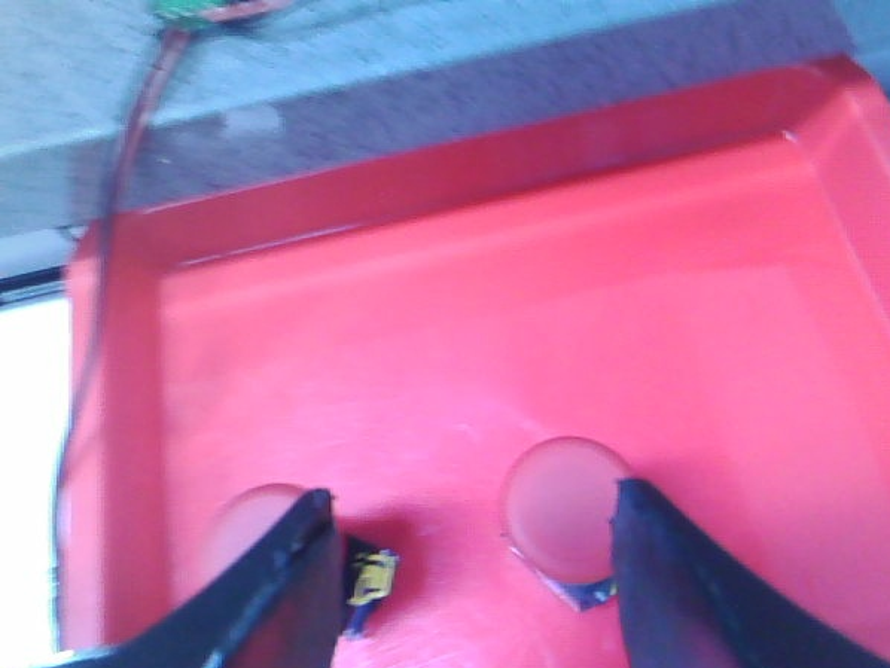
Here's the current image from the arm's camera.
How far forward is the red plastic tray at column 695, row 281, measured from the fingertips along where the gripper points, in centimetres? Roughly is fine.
Close to 19 centimetres.
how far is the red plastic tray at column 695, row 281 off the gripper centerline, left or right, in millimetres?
Approximately 86 millimetres to the right.
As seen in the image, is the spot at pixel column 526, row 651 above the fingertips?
No.
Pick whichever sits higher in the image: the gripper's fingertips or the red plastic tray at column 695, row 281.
The red plastic tray at column 695, row 281 is higher in the image.
